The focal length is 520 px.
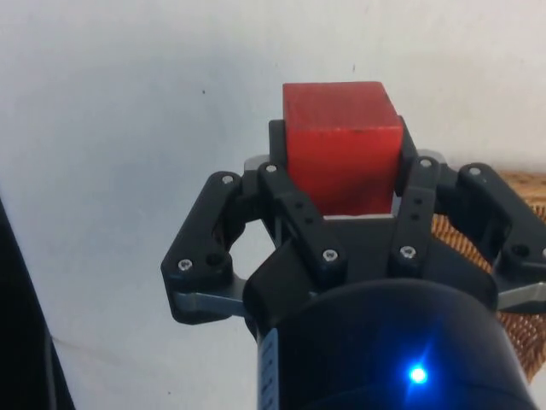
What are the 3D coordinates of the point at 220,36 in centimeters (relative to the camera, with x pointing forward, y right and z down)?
(36.8, -3.8, -12.5)

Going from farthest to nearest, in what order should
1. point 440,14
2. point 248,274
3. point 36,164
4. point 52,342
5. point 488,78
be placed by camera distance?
1. point 52,342
2. point 248,274
3. point 36,164
4. point 488,78
5. point 440,14

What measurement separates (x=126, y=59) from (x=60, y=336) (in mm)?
335

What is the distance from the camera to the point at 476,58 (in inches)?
15.08

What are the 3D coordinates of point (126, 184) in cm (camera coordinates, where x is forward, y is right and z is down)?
(44.5, -12.7, -2.5)

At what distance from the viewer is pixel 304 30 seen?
0.367 metres

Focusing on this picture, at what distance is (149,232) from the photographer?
480mm

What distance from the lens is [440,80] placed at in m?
0.393

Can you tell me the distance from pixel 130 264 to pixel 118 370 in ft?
0.573

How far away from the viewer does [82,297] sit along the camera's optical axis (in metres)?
0.532

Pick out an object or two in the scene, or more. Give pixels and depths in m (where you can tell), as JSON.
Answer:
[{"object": "red cube", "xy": [344, 144]}, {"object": "basket", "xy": [524, 336], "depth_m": 0.514}]

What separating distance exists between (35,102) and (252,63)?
168mm

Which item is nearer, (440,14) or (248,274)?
(440,14)

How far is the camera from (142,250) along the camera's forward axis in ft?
1.618

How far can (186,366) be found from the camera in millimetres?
606

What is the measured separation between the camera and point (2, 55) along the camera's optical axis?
1.227ft

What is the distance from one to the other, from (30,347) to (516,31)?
55.8 centimetres

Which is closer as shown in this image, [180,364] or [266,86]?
[266,86]
